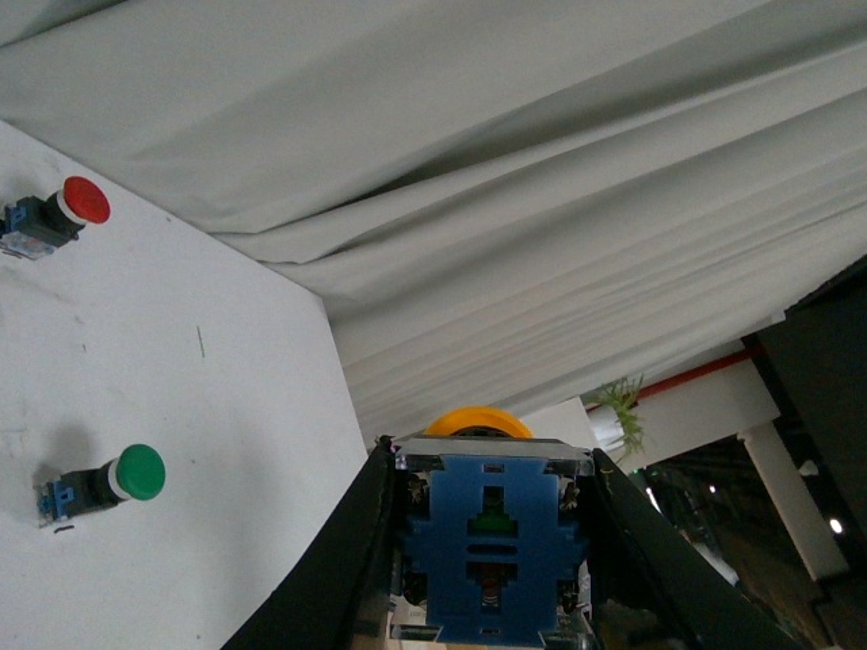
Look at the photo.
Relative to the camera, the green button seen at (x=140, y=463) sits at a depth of 14 inches.
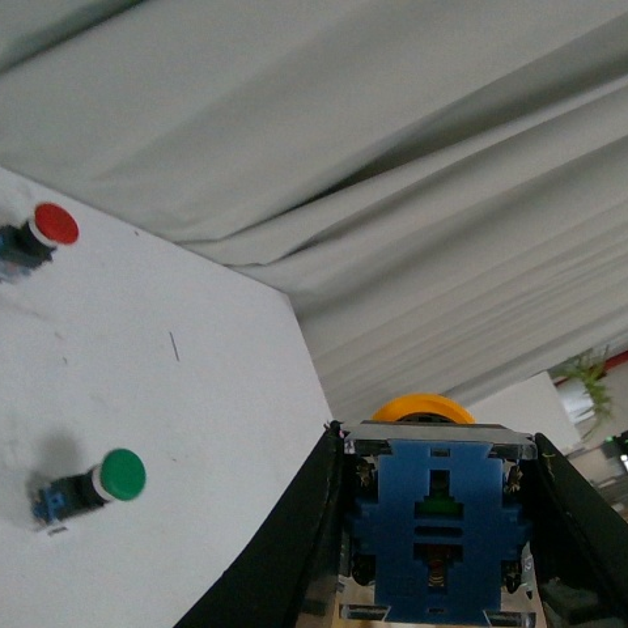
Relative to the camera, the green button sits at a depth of 14 inches.
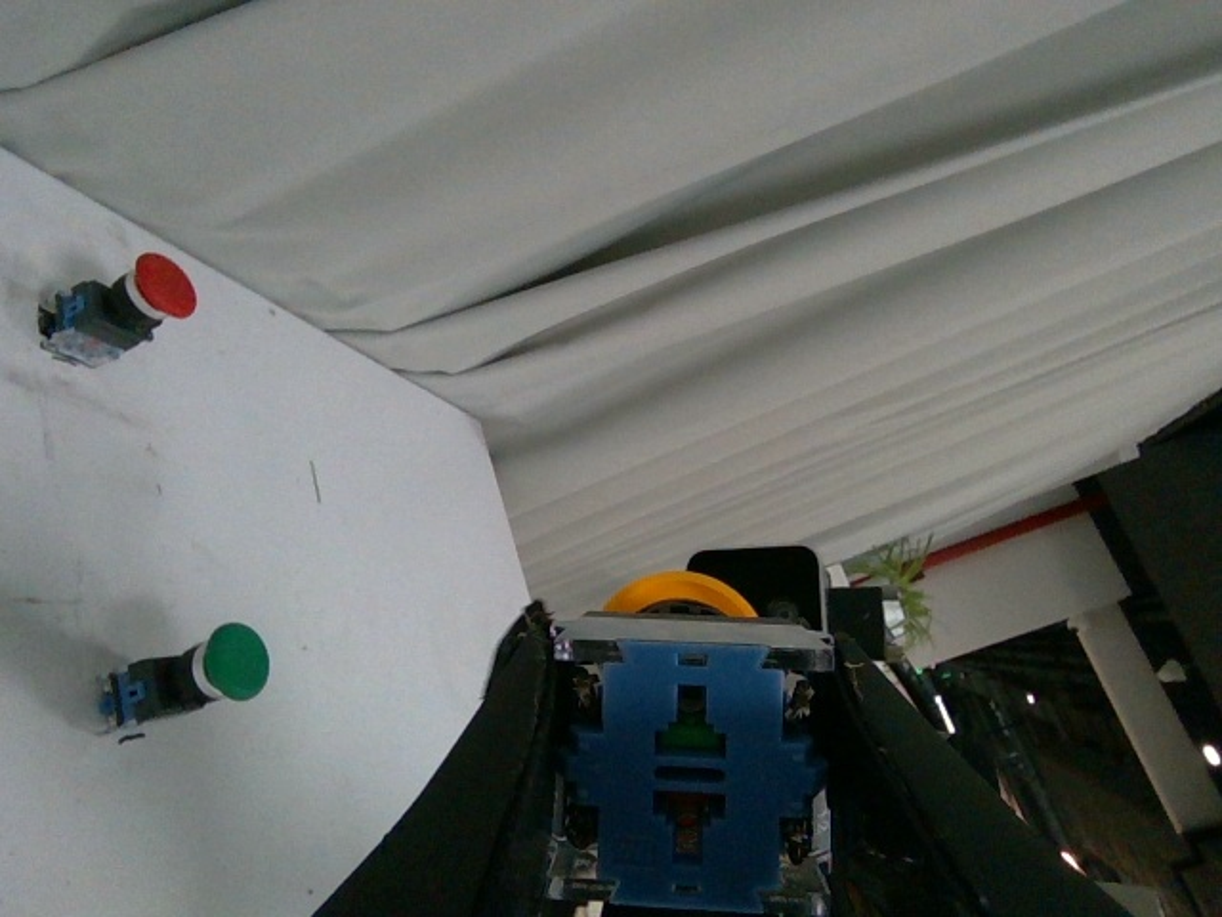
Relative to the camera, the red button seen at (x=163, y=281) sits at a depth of 16 inches.
